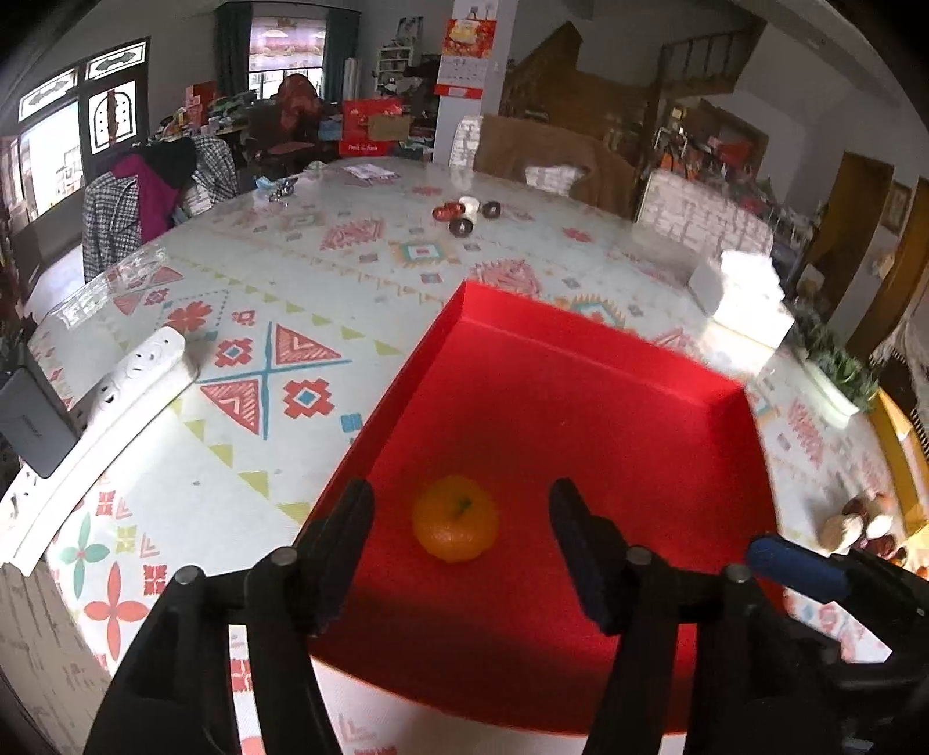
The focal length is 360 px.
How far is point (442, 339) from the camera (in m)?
0.230
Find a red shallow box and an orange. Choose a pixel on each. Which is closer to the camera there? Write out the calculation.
Red shallow box: pixel (580, 371), depth ≈ 23.8 cm
Orange: pixel (456, 519), depth ≈ 12.6 cm
Compare the depths: 12.6 < 23.8
Closer to the camera: orange
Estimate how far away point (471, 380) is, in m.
0.219
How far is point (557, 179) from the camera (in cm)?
74.0
